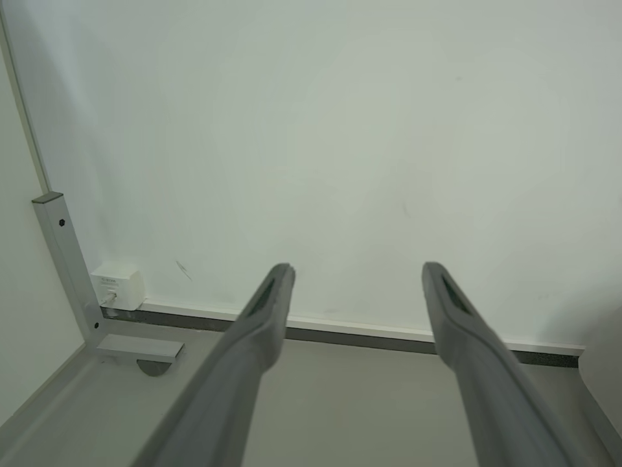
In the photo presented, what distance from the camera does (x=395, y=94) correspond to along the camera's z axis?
19.63 inches

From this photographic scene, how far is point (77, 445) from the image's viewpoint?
0.541 meters

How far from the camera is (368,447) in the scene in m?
0.536

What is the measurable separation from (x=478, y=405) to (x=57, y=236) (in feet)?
2.068

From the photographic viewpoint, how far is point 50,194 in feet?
1.694

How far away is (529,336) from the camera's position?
27.21 inches

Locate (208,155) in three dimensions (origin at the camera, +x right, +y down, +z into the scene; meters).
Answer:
(-0.183, -0.140, 0.587)

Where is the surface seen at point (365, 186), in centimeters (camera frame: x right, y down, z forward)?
(9.8, -8.6, 57.6)

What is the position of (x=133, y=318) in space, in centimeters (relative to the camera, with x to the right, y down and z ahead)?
(-39.6, 18.9, 75.7)

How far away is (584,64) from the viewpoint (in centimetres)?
43.6

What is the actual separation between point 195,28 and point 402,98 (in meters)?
0.340

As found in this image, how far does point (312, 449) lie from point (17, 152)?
62.6cm

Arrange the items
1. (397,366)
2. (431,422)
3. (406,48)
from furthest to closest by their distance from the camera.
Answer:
1. (397,366)
2. (431,422)
3. (406,48)

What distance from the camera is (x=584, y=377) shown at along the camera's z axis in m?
0.557

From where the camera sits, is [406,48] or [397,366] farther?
[397,366]

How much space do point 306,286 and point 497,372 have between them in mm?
638

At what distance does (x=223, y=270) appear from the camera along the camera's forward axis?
2.289ft

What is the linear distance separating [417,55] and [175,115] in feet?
1.357

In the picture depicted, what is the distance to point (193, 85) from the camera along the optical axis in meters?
0.536

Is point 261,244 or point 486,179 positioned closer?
point 486,179

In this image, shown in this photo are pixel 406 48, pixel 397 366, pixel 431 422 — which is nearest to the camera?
pixel 406 48

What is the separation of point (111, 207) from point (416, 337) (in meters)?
0.694

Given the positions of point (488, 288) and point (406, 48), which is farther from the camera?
point (488, 288)
